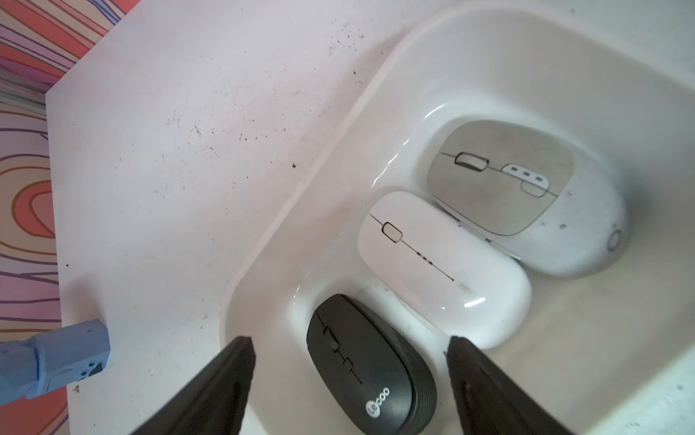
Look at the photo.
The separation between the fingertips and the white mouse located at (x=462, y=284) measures 7.6 cm.
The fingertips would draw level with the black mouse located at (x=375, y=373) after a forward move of 3.2 cm.
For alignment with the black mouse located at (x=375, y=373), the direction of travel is right.
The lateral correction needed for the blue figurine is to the left.
